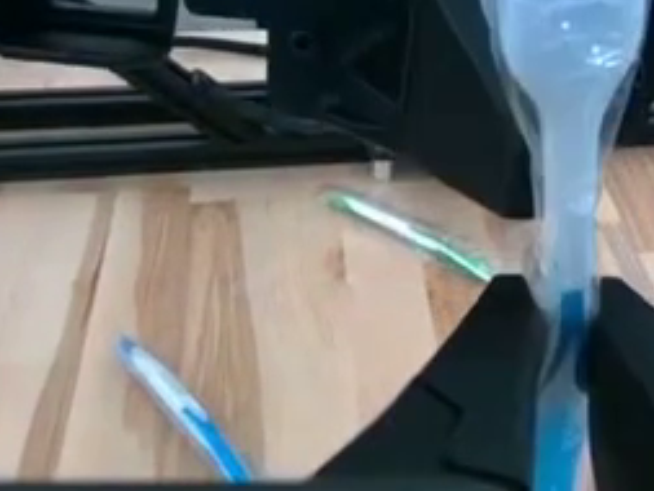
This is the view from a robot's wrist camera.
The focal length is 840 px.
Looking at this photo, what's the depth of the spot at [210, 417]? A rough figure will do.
around 42 cm

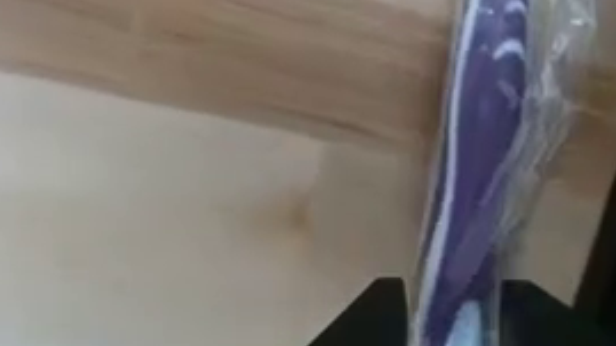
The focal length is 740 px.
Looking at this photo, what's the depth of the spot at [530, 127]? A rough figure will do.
around 11 cm

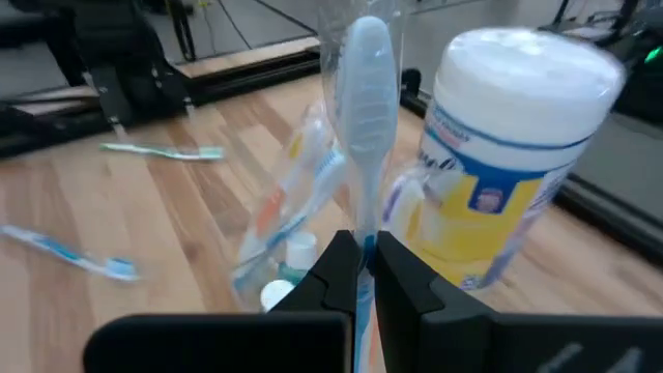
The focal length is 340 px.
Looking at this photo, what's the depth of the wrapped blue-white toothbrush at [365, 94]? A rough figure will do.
around 9 cm

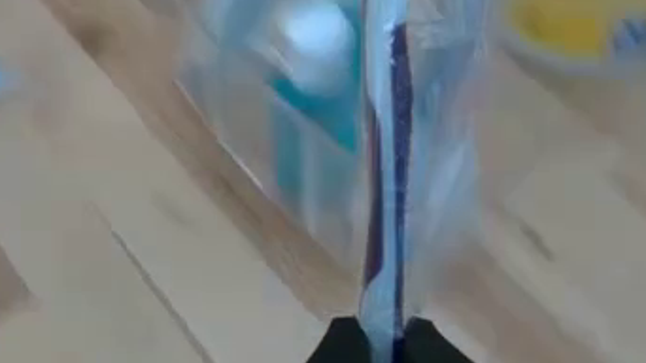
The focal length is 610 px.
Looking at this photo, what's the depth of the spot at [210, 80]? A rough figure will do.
around 32 cm

